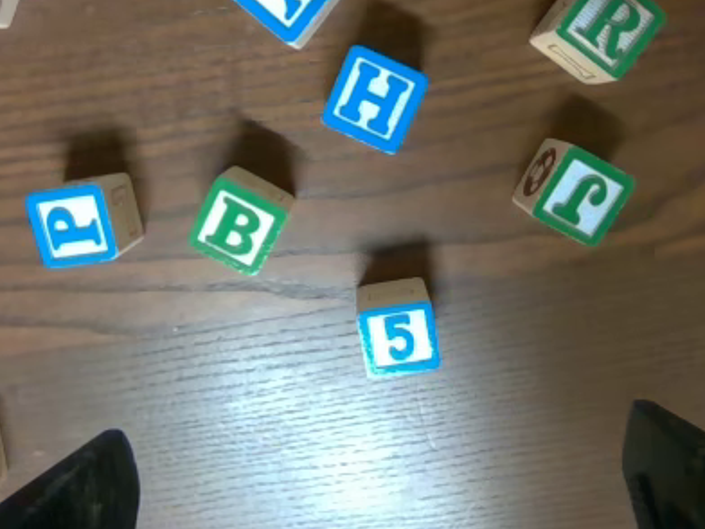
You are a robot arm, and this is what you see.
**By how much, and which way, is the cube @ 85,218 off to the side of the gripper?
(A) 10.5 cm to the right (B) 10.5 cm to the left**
B

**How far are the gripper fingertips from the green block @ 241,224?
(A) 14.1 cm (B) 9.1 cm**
A

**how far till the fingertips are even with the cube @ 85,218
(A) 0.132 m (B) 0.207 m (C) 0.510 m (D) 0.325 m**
A

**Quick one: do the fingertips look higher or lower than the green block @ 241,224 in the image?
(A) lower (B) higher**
A

